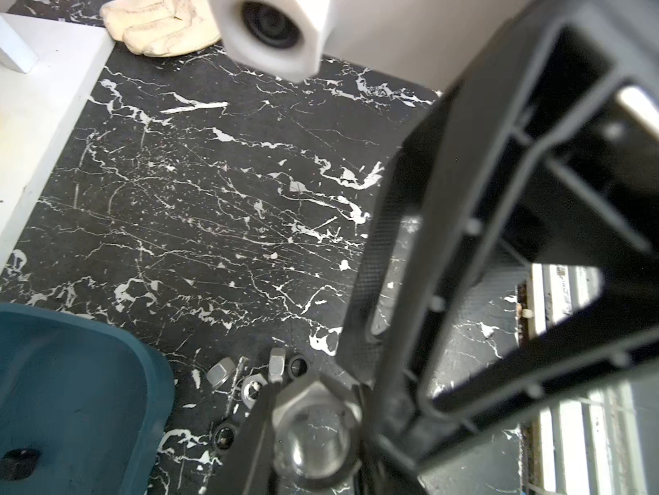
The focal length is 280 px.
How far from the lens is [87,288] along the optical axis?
0.253 metres

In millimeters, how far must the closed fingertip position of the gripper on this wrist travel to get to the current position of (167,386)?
171

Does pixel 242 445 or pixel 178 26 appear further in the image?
pixel 178 26

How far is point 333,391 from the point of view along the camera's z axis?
83 mm

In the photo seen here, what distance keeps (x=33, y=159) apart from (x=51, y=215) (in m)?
0.060

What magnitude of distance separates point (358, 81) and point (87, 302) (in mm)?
386

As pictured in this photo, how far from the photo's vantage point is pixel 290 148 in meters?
0.325

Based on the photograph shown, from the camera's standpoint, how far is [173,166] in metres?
0.301

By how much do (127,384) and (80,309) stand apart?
81 millimetres

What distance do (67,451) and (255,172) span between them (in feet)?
0.912

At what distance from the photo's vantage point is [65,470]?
210 millimetres

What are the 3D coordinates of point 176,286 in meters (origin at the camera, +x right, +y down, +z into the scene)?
(-0.149, 0.035, 0.263)

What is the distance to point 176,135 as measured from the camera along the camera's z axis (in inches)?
12.38

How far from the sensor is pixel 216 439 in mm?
226

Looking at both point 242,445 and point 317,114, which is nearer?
point 242,445

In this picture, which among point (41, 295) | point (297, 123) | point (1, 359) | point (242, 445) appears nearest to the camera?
point (242, 445)

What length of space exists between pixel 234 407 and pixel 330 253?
0.511 ft

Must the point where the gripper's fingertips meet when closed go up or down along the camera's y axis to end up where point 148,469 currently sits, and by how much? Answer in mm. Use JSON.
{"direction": "down", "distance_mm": 102}

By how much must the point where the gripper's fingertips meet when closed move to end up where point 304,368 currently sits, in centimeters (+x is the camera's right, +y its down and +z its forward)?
(-2.0, 5.4, 15.6)

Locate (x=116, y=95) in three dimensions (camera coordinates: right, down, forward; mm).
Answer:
(-260, -173, 323)

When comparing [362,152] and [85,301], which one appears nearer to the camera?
[85,301]

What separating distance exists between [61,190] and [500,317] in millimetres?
473

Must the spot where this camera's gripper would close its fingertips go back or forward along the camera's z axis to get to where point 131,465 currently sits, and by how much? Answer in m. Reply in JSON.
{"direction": "forward", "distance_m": 0.069}

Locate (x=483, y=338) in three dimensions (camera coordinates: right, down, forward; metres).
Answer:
(0.151, 0.083, 0.282)

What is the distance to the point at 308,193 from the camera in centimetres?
31.0

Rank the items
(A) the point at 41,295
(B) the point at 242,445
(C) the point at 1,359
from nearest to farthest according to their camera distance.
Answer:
(B) the point at 242,445 → (C) the point at 1,359 → (A) the point at 41,295

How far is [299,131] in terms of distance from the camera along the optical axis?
334 mm
